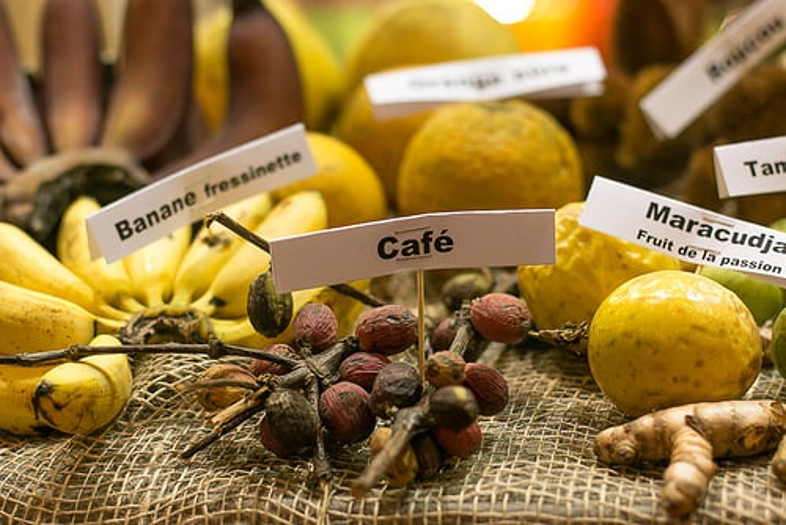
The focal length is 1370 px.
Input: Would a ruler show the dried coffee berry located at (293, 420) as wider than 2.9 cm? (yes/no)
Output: No
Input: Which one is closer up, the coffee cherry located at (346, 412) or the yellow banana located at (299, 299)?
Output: The coffee cherry
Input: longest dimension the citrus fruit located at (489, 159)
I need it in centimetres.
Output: 6.7 cm
